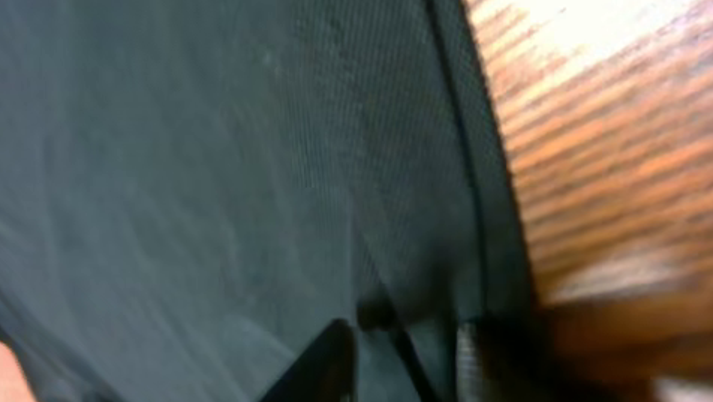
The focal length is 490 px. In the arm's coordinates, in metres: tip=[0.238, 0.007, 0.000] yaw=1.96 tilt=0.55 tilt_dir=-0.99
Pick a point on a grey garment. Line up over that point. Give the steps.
Grey garment: at (216, 140)
Where the gripper would land: (420, 325)
Gap right in the image ≈ -0.060 m
Gap up in the image ≈ 0.025 m
Image right, in the arm's axes = (cos(yaw), sin(yaw)) = (cos(1.96), sin(1.96)) = (-0.379, 0.925)
Image up, in the arm's axes = (-sin(yaw), cos(yaw)) = (-0.925, -0.379)
Move = gap right × image right + gap up × image up = -0.060 × (-0.379, 0.925) + 0.025 × (-0.925, -0.379) = (0.000, -0.065) m
Target = tip + move = (0.238, 0.007) + (0.000, -0.065) = (0.238, -0.058) m
Length of the move = √(0.000² + (-0.065)²) = 0.065 m
Lined up to begin with (within 0.02 m)? 0.065 ≥ 0.02, so no
